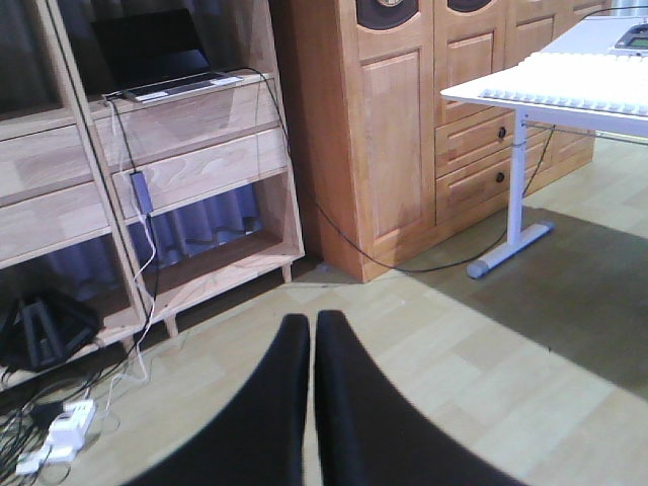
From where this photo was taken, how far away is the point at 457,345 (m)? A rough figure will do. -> 1.5 m
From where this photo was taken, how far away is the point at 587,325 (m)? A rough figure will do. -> 1.5 m
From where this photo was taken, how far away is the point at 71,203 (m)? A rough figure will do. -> 1.3 m
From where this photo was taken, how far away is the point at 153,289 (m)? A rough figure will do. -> 1.7 m
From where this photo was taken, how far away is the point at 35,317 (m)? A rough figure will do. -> 1.4 m
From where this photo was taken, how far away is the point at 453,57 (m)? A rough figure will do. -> 1.7 m
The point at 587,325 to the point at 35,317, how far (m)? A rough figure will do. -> 1.6 m
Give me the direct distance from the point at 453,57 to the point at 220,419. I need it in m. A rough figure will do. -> 1.8 m
